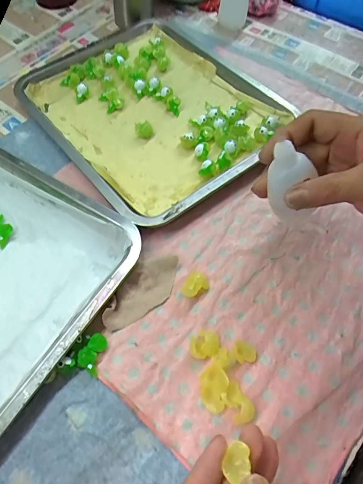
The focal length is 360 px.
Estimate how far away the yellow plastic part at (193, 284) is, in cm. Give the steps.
Edge pixels: (181, 292), (206, 277)
Physical size ≈ 2.9 cm
Apparent size = √((206 - 181)² + (292 - 277)²) = 29 px
Depth = focal length · physical size / apparent size = 360 · 2.9 / 29 = 36.0 cm
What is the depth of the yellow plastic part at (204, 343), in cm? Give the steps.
Edge pixels: (189, 344), (220, 344)
Physical size ≈ 2.7 cm
Apparent size = 220 - 189 = 31 px
Depth = focal length · physical size / apparent size = 360 · 2.7 / 31 = 31.4 cm
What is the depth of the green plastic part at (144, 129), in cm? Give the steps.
Edge pixels: (145, 120), (145, 139)
Physical size ≈ 2.4 cm
Apparent size = 139 - 120 = 19 px
Depth = focal length · physical size / apparent size = 360 · 2.4 / 19 = 45.5 cm
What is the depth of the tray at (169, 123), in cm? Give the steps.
Edge pixels: (95, 42), (224, 185)
Physical size ≈ 25.1 cm
Apparent size = √((224 - 95)² + (185 - 42)²) = 193 px
Depth = focal length · physical size / apparent size = 360 · 25.1 / 193 = 46.8 cm
